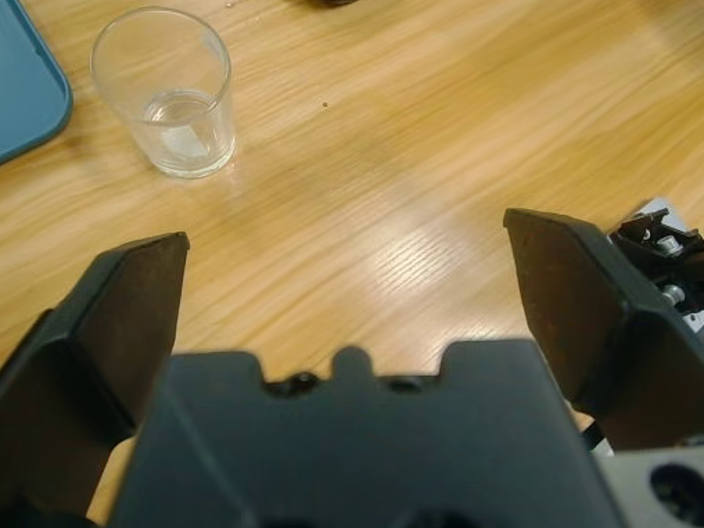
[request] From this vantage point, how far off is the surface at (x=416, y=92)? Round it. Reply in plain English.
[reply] Its depth is about 35 cm.
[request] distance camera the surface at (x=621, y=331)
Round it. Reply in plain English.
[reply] It's about 8 cm away.
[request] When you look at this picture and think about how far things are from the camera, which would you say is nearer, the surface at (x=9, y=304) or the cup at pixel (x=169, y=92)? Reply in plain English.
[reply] The surface at (x=9, y=304), by the look of it.
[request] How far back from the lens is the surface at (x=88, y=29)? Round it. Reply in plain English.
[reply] The surface at (x=88, y=29) sits about 30 cm away.
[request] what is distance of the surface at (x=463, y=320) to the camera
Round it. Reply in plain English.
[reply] The depth is 32 cm.
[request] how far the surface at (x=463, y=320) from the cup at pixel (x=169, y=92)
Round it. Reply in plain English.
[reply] About 28 cm, straight-line.
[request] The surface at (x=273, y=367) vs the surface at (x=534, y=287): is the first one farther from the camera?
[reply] yes
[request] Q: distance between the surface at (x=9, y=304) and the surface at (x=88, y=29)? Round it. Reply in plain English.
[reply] Roughly 21 cm.
